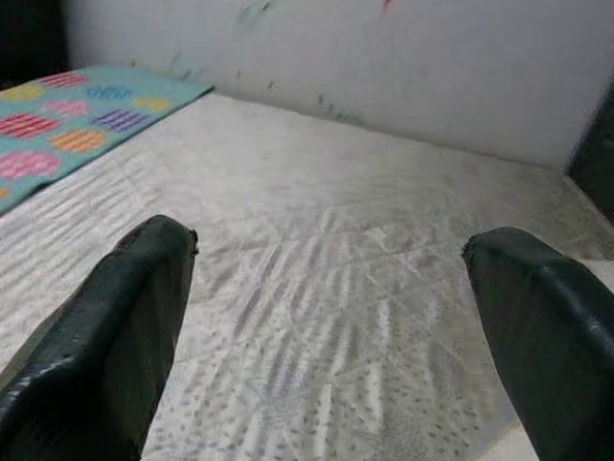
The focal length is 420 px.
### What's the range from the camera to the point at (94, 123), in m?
Depth: 1.055 m.

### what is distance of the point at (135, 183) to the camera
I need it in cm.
I'd say 86.1 cm.

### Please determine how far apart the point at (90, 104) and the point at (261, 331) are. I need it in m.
I'd say 0.916 m.

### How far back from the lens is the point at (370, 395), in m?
Maybe 0.533 m.

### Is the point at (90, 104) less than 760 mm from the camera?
No.

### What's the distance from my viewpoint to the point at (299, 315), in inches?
I'd estimate 24.6 in.

